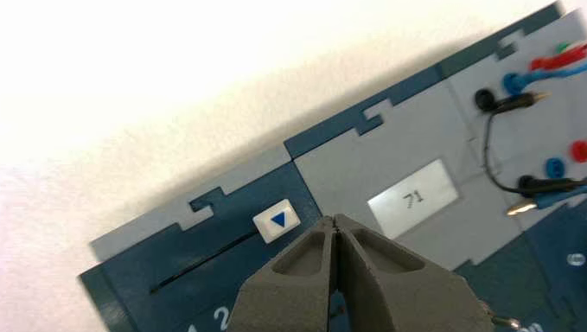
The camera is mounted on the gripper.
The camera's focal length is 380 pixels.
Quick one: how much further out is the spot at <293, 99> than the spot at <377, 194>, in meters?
0.083 meters.

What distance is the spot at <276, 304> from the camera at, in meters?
0.074 meters.

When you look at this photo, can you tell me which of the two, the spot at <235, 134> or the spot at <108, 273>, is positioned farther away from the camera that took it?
The spot at <235, 134>.

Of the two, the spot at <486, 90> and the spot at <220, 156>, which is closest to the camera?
The spot at <486, 90>.

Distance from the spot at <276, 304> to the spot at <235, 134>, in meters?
0.206 meters.

